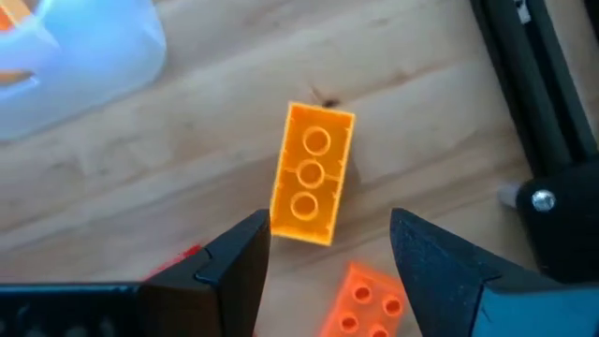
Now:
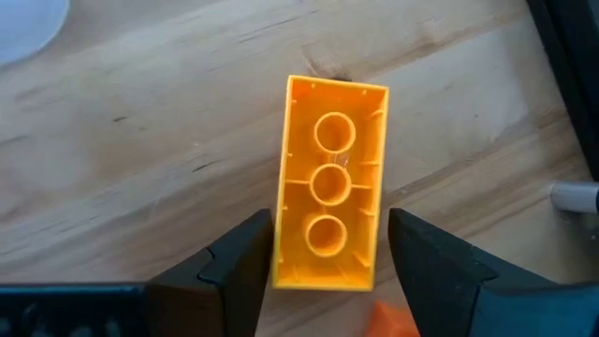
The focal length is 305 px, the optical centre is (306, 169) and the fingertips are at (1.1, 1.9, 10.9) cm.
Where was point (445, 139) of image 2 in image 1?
[411, 146]
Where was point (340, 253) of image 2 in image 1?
[313, 219]
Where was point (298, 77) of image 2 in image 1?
[296, 104]
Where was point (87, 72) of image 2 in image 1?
[174, 95]
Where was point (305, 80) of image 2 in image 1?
[300, 107]
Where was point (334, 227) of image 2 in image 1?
[311, 202]
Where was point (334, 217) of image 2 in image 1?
[312, 195]
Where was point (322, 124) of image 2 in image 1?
[309, 134]
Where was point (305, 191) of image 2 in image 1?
[294, 177]
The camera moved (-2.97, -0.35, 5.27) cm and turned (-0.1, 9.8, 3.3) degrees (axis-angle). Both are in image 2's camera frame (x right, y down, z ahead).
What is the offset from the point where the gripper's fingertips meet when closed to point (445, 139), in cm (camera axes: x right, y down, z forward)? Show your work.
Same point in image 1: (411, 146)
Lens distortion: small
Corrected for the turn = (411, 146) rotated by (0.1, -9.8, -3.3) degrees = (354, 142)
Shift in x = 354 − 445 = -91 px
Pixels from centre = 354 − 306 = 48 px
Depth = (focal length × move right − pixels from centre × move ahead) / shift = (305 × (-2.97) − 48 × 5.27) / (-91) = (-905.85 − 252.96) / (-91) = -1158.81 / (-91) = 12.7 cm
Right of the camera = (x − centre x) × depth / focal length = (445 − 306) × 12.7 / 305 = 5.8 cm
Down from the camera = (y − centre y) × depth / focal length = (139 − 169) × 12.7 / 305 = -1.2 cm
From the fingertips = (right, down, depth) − fingertips = (5.8, -1.2, 12.7) − (1.1, 1.9, 10.9) = (4.7, -3.1, 1.8) cm
If I closed now, would that point be between the fingertips? no
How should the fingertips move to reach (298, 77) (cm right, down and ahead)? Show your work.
Same point in image 1: (296, 104)
Lens distortion: small
Corrected for the turn = (296, 104) rotated by (0.1, -9.8, -3.3) degrees = (239, 104)
Shift in x = 239 − 298 = -59 px
Pixels from centre = 239 − 306 = -67 px
Depth = (focal length × move right − pixels from centre × move ahead) / shift = (305 × (-2.97) − (-67) × 5.27) / (-59) = (-905.85 − (-353.09)) / (-59) = -552.76 / (-59) = 9.4 cm
Right of the camera = (x − centre x) × depth / focal length = (298 − 306) × 9.4 / 305 = -0.2 cm
Down from the camera = (y − centre y) × depth / focal length = (77 − 169) × 9.4 / 305 = -2.8 cm
From the fingertips = (right, down, depth) − fingertips = (-0.2, -2.8, 9.4) − (1.1, 1.9, 10.9) = (-1.3, -4.7, -1.5) cm
If I closed now, would that point be between the fingertips? no
